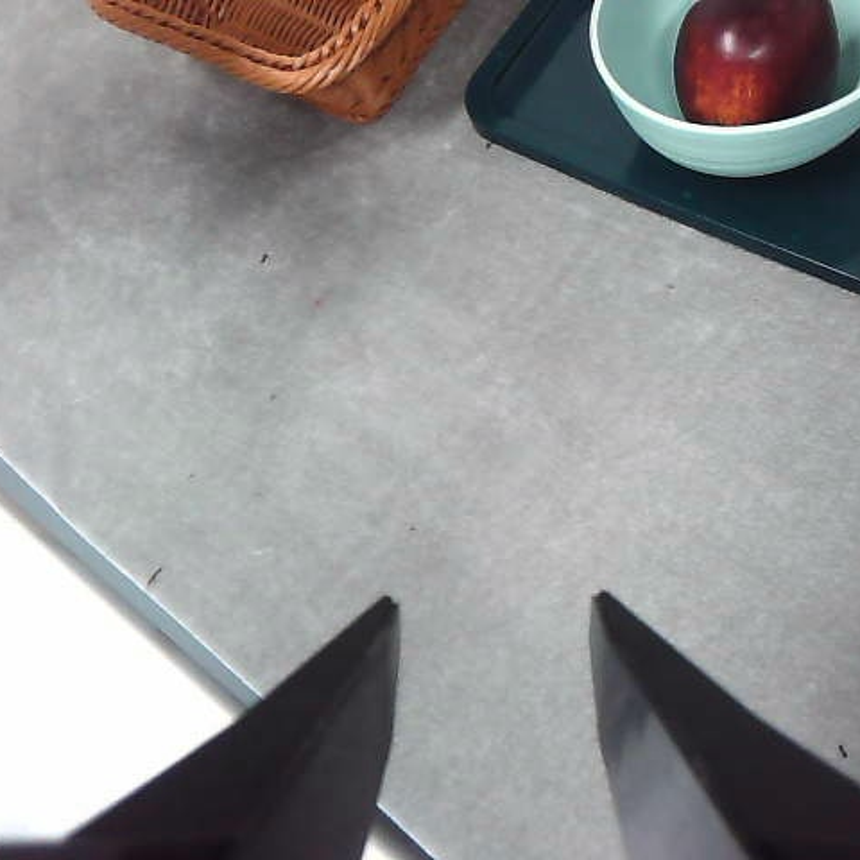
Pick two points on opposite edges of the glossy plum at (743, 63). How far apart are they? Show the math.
True size ≈ 5.7 cm
Endpoints: (676, 63), (834, 63)
Size in pixels = 834 - 676 = 158 px
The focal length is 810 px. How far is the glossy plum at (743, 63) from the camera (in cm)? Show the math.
Depth = focal length × true size / size in pixels = 810 × 5.7 / 158 = 29.2 cm
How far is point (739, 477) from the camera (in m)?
0.29
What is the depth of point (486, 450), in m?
0.33
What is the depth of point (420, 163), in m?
0.39
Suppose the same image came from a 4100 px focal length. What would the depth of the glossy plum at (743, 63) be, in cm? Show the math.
Depth = focal length × true size / size in pixels = 4100 × 5.7 / 158 = 147.9 cm
